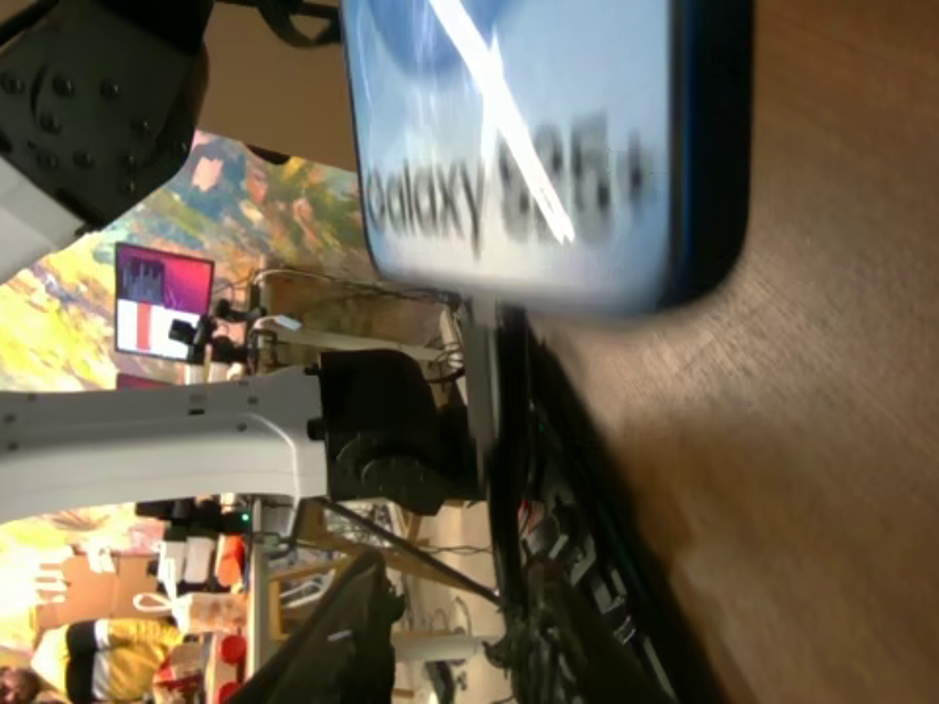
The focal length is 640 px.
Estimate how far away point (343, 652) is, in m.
0.066
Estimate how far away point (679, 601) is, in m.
0.323
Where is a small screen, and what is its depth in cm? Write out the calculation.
Position in the image: (161, 300)
Endpoints: (149, 355), (166, 252)
Size in the image = √((166 − 149)² + (355 − 252)²) = 104 px
Physical size ≈ 40.4 cm
Distance from the camera = focal length × physical size ÷ size in the image = 640 × 40.4 ÷ 104 = 248.6 cm
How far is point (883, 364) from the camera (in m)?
0.246
